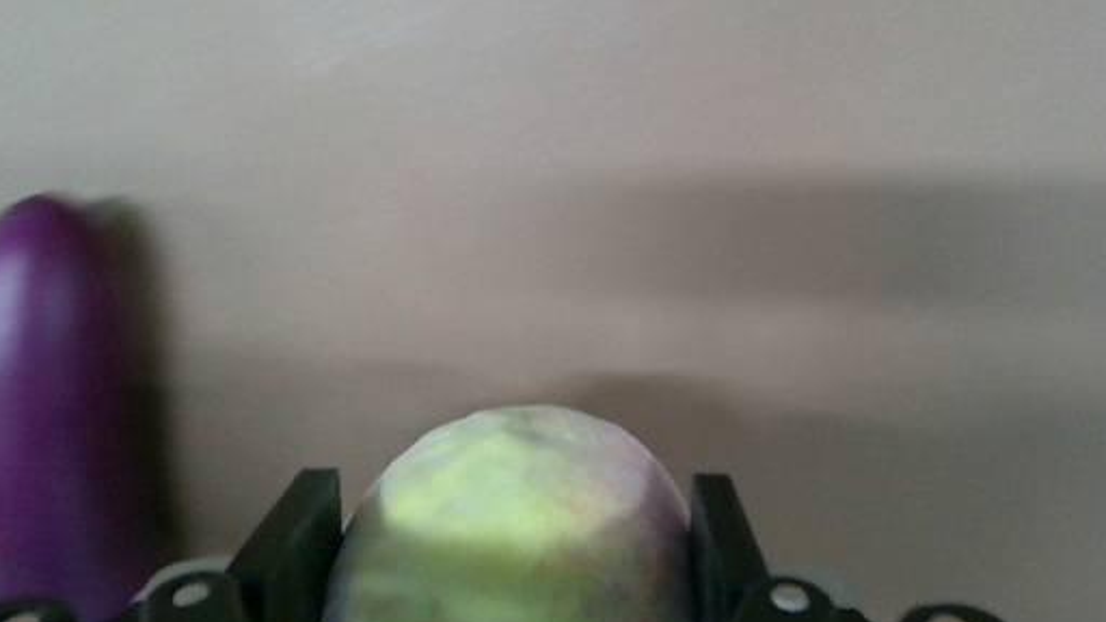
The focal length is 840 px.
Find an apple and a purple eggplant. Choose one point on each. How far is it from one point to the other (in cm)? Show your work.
Apple: at (510, 582), depth ~ 12.2 cm
Purple eggplant: at (35, 391), depth ~ 19.7 cm
Gap across the image ~ 11.9 cm
Depth gap = 19.7 - 12.2 = 7.5 cm
Total distance = sqrt(gap across the image**2 + depth gap**2) = sqrt(11.9**2 + 7.5**2) = 14.1 cm
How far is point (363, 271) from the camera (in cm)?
21.9
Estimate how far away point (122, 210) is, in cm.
22.5
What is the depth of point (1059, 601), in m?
0.208
